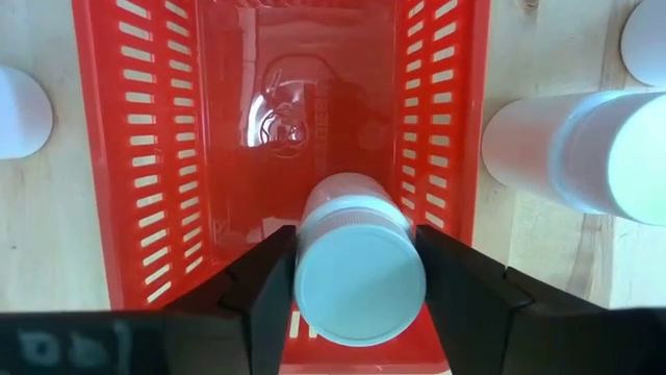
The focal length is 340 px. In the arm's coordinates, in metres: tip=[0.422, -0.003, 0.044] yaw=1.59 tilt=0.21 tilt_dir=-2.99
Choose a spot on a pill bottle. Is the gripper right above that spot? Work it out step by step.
Pill bottle: at (357, 259)
Where the gripper would land: (363, 242)
Error right in the picture ≈ -0.003 m
Error up in the picture ≈ 0.003 m
Picture right, in the arm's axes = (cos(yaw), sin(yaw)) = (cos(1.59), sin(1.59)) = (-0.019, 1.000)
Picture up, in the arm's axes = (-sin(yaw), cos(yaw)) = (-1.000, -0.019)
Move = error right · picture right + error up · picture up = -0.003 · (-0.019, 1.000) + 0.003 · (-1.000, -0.019) = (-0.003, -0.003) m
New position = tip + move = (0.422, -0.003) + (-0.003, -0.003) = (0.419, -0.006) m
Length of the move = √((-0.003)² + (-0.003)²) = 0.004 m
Lined up (within 0.02 m)? 0.004 < 0.02, so yes
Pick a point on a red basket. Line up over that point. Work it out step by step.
Red basket: at (156, 156)
Where the gripper would land: (363, 242)
Error right in the picture ≈ -0.075 m
Error up in the picture ≈ 0.026 m
Picture right, in the arm's axes = (cos(yaw), sin(yaw)) = (cos(1.59), sin(1.59)) = (-0.019, 1.000)
Picture up, in the arm's axes = (-sin(yaw), cos(yaw)) = (-1.000, -0.019)
Move = error right · picture right + error up · picture up = -0.075 · (-0.019, 1.000) + 0.026 · (-1.000, -0.019) = (-0.025, -0.075) m
New position = tip + move = (0.422, -0.003) + (-0.025, -0.075) = (0.397, -0.078) m
Length of the move = √((-0.025)² + (-0.075)²) = 0.079 m
Lined up before the move (within 0.02 m)? 0.079 ≥ 0.02, so no
